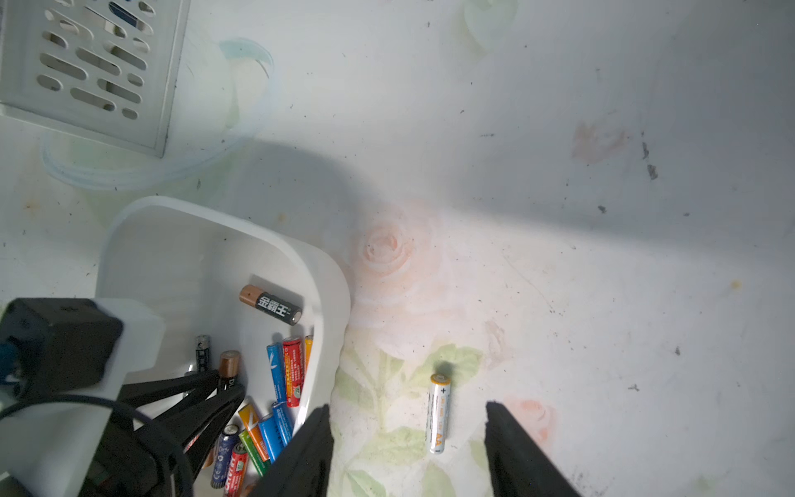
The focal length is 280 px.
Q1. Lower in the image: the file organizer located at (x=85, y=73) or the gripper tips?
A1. In the image, the gripper tips appear lower than the file organizer located at (x=85, y=73).

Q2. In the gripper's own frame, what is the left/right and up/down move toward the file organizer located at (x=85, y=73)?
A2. Shift it 0.219 metres left and 0.107 metres up.

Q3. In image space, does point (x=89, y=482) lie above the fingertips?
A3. No.

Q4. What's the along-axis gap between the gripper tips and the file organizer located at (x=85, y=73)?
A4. That'd be 0.161 metres.

